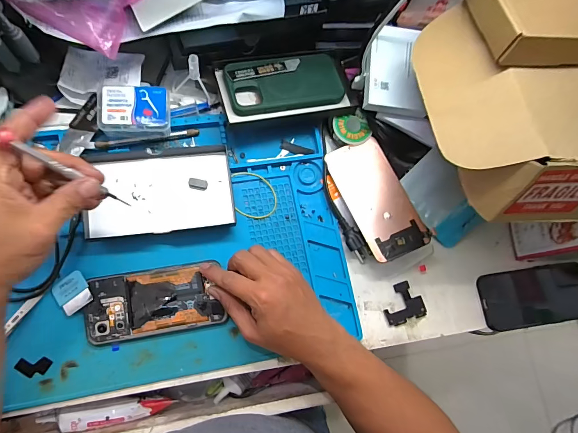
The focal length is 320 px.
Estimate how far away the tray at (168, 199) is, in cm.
39.5
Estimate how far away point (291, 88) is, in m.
0.41
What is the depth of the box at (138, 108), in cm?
40.0
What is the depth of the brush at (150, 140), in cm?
41.1
